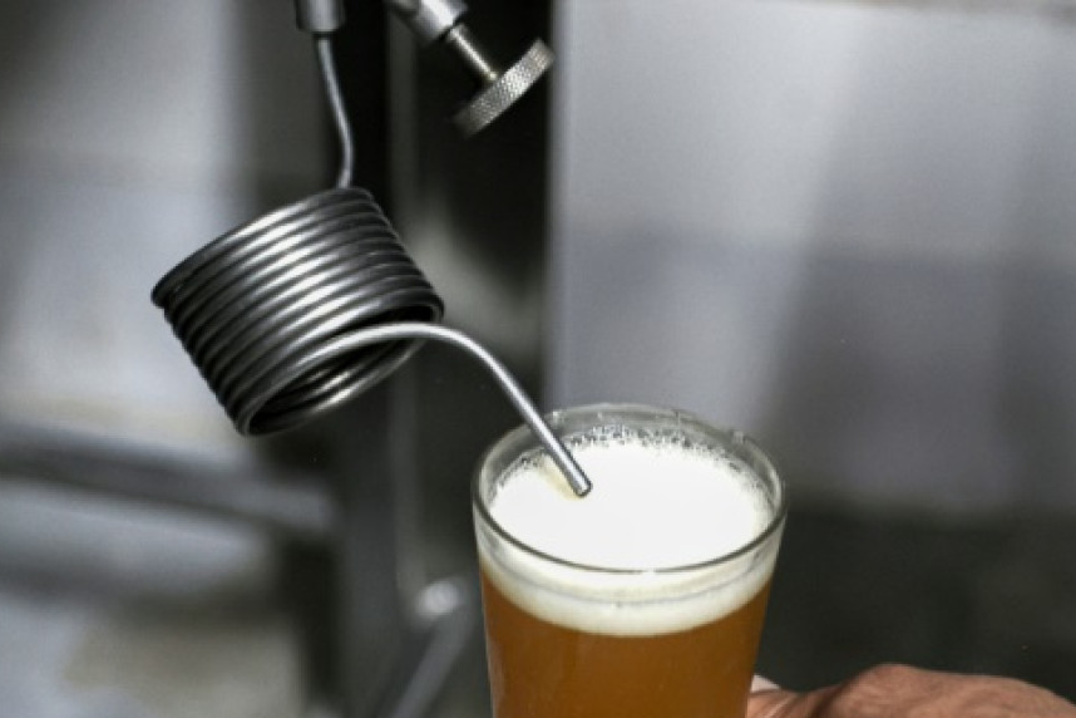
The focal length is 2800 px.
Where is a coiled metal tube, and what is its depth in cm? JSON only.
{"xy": [316, 308], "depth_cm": 72.6}
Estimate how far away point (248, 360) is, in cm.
72.7
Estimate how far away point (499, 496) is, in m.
0.791
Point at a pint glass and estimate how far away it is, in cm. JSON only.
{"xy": [625, 594], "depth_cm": 74.9}
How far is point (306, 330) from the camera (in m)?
0.724
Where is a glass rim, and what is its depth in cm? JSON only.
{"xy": [654, 412], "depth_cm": 81.6}
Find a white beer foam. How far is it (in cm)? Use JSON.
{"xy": [631, 536], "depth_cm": 77.7}
